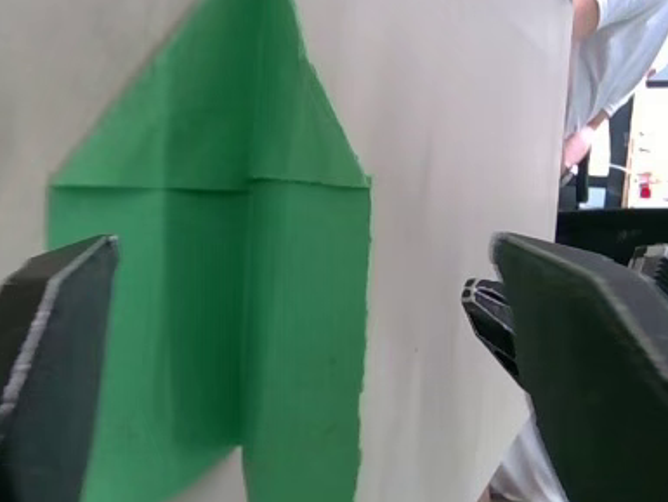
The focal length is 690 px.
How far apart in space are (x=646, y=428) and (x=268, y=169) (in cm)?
12.5

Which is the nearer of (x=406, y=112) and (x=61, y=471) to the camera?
(x=61, y=471)

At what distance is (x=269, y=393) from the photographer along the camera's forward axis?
0.183 m

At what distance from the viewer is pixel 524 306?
96 mm

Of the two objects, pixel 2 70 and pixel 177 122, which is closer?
pixel 2 70

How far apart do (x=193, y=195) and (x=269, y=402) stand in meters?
0.060

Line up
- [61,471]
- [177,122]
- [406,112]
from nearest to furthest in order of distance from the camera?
1. [61,471]
2. [177,122]
3. [406,112]

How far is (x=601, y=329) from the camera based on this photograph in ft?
0.249

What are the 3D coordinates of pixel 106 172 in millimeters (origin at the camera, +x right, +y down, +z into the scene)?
(-47, -16, 137)

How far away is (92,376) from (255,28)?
122mm

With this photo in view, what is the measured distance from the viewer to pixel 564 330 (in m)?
0.084

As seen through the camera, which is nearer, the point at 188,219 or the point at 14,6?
the point at 14,6

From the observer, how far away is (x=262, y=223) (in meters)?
0.179

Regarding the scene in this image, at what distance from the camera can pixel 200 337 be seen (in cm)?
16.9

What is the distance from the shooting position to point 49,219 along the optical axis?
125 mm

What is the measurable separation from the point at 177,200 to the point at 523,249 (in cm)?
8.7

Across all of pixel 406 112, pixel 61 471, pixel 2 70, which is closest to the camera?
pixel 61 471

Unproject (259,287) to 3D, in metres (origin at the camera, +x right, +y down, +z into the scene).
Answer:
(-0.020, 0.009, 0.182)

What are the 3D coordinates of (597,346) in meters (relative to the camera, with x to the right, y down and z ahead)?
(0.027, 0.010, 0.076)

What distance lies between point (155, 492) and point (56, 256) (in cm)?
9.7

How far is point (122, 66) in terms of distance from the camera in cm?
13.7

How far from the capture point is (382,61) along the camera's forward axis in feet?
0.854

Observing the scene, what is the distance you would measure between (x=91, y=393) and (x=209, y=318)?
92mm
